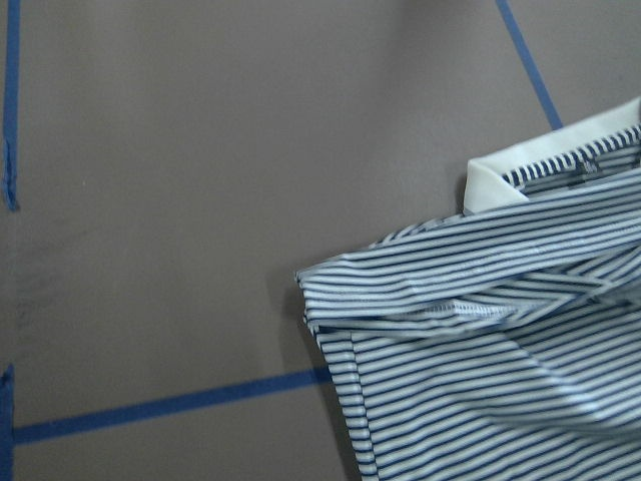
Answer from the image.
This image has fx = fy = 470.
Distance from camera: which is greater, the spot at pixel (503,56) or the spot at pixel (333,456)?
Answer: spot at pixel (503,56)
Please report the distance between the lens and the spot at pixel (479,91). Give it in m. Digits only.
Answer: 0.367
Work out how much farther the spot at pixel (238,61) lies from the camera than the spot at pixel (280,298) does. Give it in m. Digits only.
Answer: 0.062
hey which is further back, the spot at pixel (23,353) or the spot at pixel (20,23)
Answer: spot at pixel (20,23)
